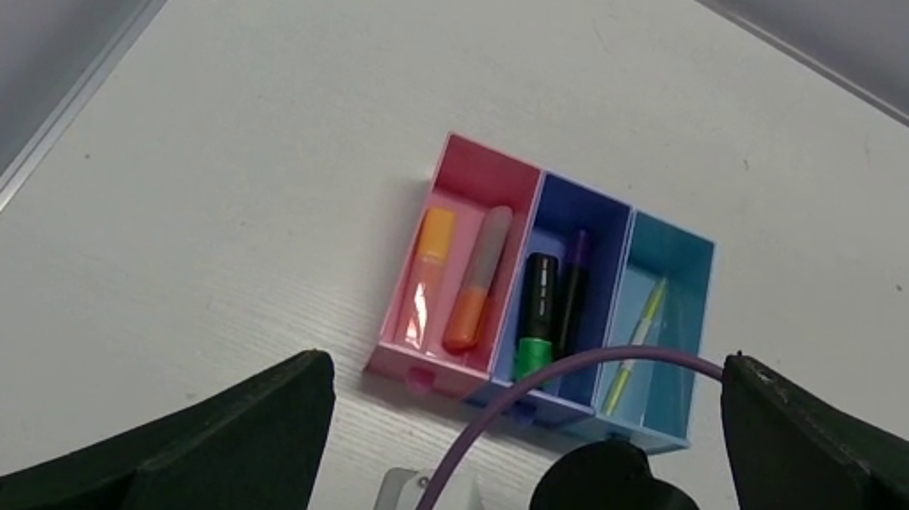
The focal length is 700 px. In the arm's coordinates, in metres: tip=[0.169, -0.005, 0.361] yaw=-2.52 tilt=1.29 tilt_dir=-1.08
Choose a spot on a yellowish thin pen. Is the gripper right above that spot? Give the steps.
Yellowish thin pen: pixel (655, 301)
Where the gripper would land: (330, 499)
Error right in the image ≈ 0.244 m
Error up in the image ≈ 0.169 m
Image right, in the arm's axes = (cos(yaw), sin(yaw)) = (cos(-2.52), sin(-2.52)) = (-0.813, -0.582)
Image up, in the arm's axes = (-sin(yaw), cos(yaw)) = (0.582, -0.813)
Move = error right × image right + error up × image up = 0.244 × (-0.813, -0.582) + 0.169 × (0.582, -0.813) = (-0.100, -0.279) m
Goal = tip + move = (0.169, -0.005) + (-0.100, -0.279) = (0.069, -0.284) m
Length of the move = √((-0.100)² + (-0.279)²) = 0.296 m
Lined up (within 0.02 m)? 0.296 ≥ 0.02, so no
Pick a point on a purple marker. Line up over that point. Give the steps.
Purple marker: pixel (568, 315)
Where the gripper would land: (330, 499)
Error right in the image ≈ 0.157 m
Error up in the image ≈ 0.140 m
Image right, in the arm's axes = (cos(yaw), sin(yaw)) = (cos(-2.52), sin(-2.52)) = (-0.813, -0.582)
Image up, in the arm's axes = (-sin(yaw), cos(yaw)) = (0.582, -0.813)
Move = error right × image right + error up × image up = 0.157 × (-0.813, -0.582) + 0.140 × (0.582, -0.813) = (-0.046, -0.205) m
Goal = tip + move = (0.169, -0.005) + (-0.046, -0.205) = (0.123, -0.210) m
Length of the move = √((-0.046)² + (-0.205)²) = 0.210 m
Lined up before the move (within 0.02 m)? 0.210 ≥ 0.02, so no
